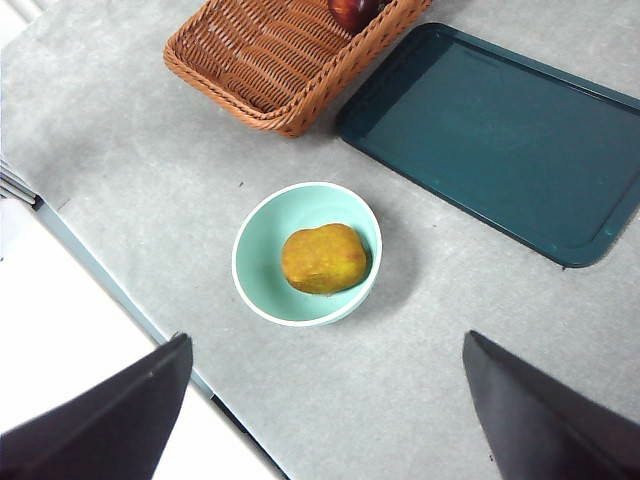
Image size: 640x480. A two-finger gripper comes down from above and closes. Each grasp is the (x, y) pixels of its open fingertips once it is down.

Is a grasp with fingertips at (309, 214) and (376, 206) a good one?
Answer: No

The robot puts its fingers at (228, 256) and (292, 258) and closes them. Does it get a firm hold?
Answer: Yes

